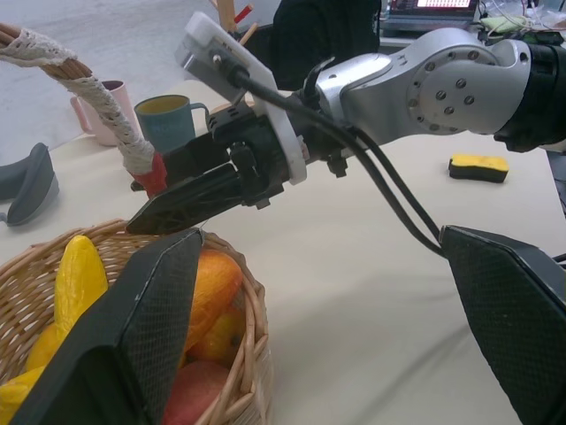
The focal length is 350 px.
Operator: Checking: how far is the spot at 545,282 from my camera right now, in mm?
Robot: ~64 mm.
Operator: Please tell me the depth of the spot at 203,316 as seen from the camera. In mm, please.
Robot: ~206 mm.
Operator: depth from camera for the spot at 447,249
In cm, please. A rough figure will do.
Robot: ~10 cm.
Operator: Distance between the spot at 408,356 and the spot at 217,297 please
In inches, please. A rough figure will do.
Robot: ~7 in.
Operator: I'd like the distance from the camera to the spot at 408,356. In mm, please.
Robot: ~282 mm.
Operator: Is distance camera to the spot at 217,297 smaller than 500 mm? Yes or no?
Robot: Yes.
